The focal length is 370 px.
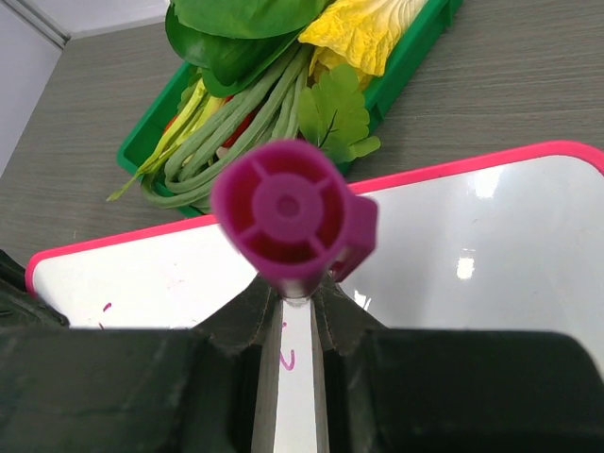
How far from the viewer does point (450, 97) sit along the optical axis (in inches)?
14.00

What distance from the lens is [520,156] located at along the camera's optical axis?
0.162 m

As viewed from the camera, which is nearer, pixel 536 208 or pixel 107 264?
pixel 536 208

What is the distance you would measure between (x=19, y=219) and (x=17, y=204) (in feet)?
0.108

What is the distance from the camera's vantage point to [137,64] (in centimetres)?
58.2

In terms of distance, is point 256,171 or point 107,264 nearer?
point 256,171

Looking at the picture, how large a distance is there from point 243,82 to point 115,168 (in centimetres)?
28.8

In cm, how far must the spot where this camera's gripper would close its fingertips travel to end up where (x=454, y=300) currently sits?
8.2

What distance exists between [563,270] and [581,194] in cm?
3.4

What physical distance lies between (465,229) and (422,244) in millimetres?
21

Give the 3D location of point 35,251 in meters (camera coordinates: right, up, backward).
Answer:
(-0.377, -0.036, -0.515)

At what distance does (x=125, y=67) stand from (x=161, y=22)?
9.6 cm

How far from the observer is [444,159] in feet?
1.106

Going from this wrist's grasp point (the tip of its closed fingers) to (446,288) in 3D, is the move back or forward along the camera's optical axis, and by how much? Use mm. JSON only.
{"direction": "forward", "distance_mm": 27}

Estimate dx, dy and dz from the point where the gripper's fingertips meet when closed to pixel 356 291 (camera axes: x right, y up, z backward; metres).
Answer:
(0.030, -0.015, -0.039)

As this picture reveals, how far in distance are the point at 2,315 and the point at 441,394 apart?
302 millimetres

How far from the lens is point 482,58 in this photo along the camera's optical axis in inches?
14.04

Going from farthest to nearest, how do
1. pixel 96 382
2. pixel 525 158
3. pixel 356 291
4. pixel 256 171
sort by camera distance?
1. pixel 356 291
2. pixel 525 158
3. pixel 256 171
4. pixel 96 382

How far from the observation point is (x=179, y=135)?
0.386 metres

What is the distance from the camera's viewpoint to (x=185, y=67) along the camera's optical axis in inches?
16.75

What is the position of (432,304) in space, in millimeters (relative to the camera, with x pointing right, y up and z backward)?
(63, -38, -179)

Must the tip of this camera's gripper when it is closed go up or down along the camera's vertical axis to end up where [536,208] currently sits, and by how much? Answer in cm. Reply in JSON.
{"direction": "up", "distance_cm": 2.6}

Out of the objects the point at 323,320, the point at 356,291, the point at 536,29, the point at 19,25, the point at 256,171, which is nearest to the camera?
the point at 256,171

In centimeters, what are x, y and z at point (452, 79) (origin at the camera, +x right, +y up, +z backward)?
(14.7, 14.4, -36.1)

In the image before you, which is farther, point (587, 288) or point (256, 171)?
point (587, 288)

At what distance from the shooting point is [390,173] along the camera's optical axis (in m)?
0.353

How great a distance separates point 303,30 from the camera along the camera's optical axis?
0.302m
